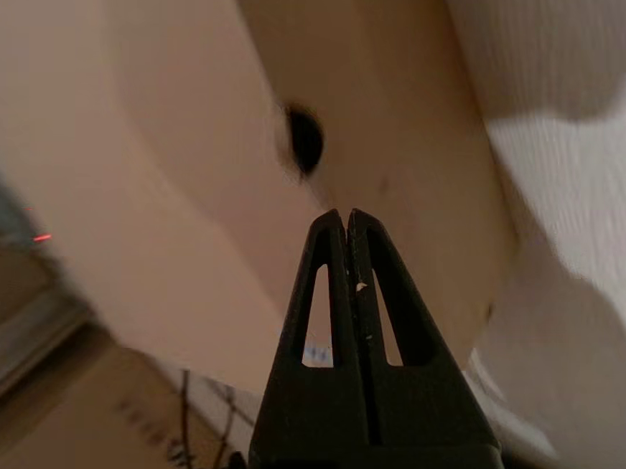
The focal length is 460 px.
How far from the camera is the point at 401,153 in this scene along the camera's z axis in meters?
0.214

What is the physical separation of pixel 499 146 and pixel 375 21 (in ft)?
0.412

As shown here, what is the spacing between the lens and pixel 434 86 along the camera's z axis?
0.773 feet

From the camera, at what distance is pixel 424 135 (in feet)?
0.750

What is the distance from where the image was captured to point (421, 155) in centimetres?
22.6

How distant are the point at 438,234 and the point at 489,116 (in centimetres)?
8.8

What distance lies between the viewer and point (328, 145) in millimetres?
178

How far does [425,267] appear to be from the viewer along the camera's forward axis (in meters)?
0.226

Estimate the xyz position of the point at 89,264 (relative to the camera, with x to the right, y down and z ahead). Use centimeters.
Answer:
(-17.6, 2.4, 35.9)

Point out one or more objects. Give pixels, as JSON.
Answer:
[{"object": "shoebox", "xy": [218, 159]}]

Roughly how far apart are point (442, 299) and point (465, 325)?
0.106ft

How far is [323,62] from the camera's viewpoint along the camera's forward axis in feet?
0.572

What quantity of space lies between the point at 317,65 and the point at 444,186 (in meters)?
0.104

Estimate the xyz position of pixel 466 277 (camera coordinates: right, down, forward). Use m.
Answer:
(0.086, 0.024, 0.261)

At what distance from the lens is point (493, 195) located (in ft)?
0.947
